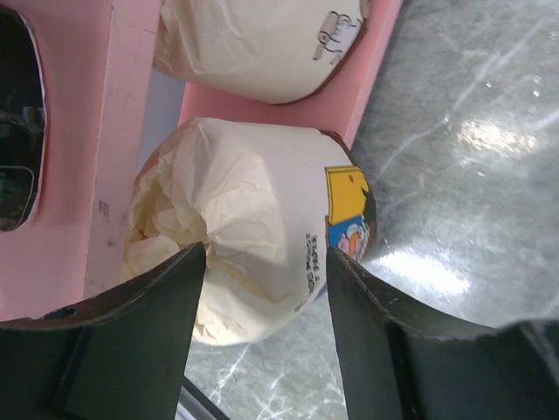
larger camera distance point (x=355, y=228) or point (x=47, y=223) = point (x=355, y=228)
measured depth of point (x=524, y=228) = 20.4 centimeters
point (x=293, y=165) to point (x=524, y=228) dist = 15.2 centimeters
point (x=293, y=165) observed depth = 15.7 centimeters
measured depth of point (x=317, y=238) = 15.6 centimeters
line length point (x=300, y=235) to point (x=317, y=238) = 1.2 centimeters
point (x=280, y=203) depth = 14.0 centimeters
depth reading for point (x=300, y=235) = 14.7 centimeters
